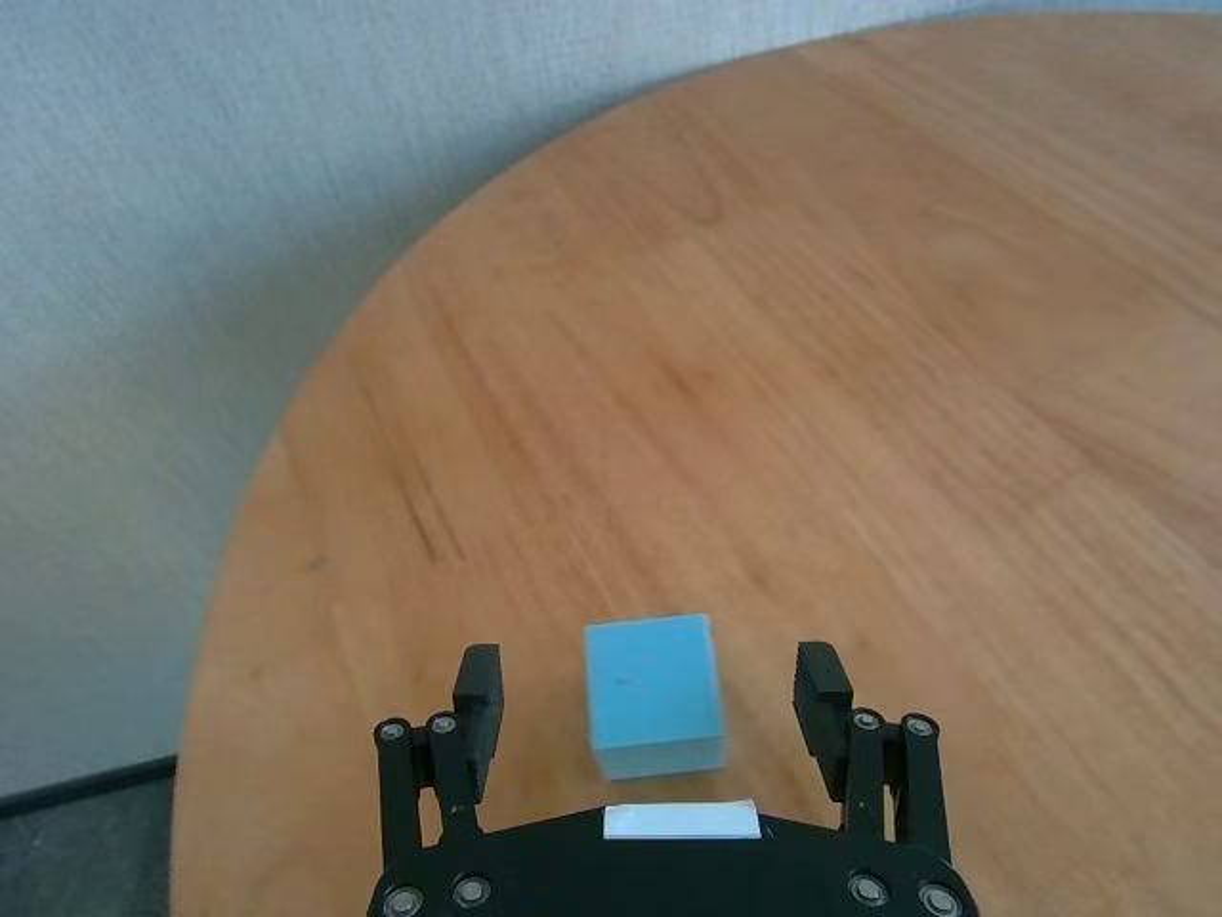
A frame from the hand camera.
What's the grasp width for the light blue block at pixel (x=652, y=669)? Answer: 0.030m
